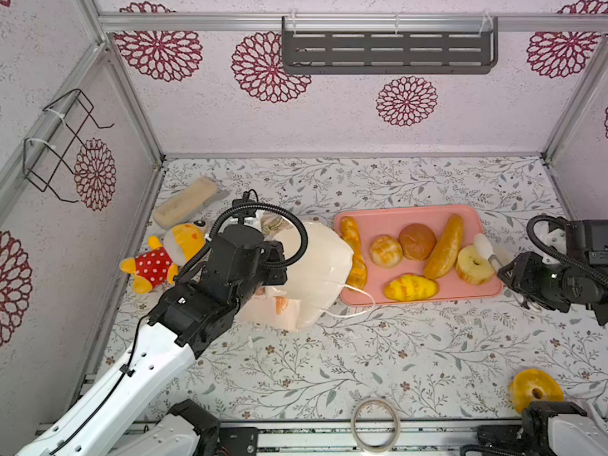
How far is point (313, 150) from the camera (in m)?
1.276
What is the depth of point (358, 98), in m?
1.143
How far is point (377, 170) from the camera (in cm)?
121.1
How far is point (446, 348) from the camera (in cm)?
88.1
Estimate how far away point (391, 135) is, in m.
1.245
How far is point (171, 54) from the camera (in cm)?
102.5
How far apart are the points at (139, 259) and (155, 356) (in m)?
0.544
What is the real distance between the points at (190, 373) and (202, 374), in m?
0.025
